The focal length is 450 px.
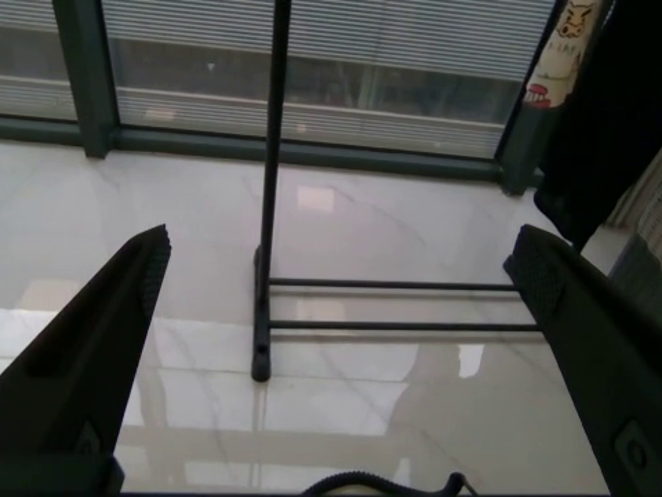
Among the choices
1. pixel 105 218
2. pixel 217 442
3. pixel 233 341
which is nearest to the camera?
pixel 217 442

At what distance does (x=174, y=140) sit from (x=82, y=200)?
15.52 inches

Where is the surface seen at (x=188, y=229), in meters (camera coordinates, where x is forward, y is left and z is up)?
(1.267, 0.410, 0.053)

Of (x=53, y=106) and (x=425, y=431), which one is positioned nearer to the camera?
(x=425, y=431)

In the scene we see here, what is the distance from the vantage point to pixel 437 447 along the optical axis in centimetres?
86.9

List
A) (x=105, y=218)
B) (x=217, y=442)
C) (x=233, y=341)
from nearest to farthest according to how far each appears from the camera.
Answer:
(x=217, y=442)
(x=233, y=341)
(x=105, y=218)

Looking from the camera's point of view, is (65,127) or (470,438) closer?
(470,438)

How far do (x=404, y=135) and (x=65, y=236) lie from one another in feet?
3.768

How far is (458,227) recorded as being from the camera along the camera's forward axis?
145.8cm

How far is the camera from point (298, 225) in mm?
1354

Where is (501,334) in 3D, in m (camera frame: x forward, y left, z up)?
(1.130, -0.413, -0.211)

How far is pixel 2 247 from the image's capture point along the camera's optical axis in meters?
1.094

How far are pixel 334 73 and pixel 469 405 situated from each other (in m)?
1.091

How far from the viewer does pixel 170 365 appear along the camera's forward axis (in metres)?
0.911

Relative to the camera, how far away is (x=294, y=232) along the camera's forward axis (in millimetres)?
1327

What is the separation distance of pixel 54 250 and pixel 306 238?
2.206ft

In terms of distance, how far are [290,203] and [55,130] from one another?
2.780ft

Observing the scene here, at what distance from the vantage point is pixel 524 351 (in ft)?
3.618

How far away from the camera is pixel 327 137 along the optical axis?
5.344 ft

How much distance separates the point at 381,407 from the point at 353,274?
399 millimetres

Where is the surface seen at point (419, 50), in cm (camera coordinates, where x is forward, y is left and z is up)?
(147.2, -28.3, 63.8)

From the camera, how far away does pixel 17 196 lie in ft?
4.136

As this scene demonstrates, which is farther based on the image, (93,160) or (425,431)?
(93,160)
